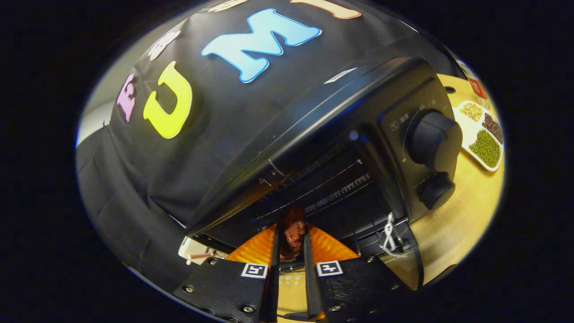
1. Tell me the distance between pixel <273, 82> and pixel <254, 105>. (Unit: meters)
Best guess: 0.094 m.
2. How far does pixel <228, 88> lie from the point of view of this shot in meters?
About 0.342 m.
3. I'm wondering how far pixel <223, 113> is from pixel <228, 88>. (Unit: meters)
Best guess: 0.087 m.
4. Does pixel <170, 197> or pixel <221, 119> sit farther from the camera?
Pixel <170, 197>, it's more distant.
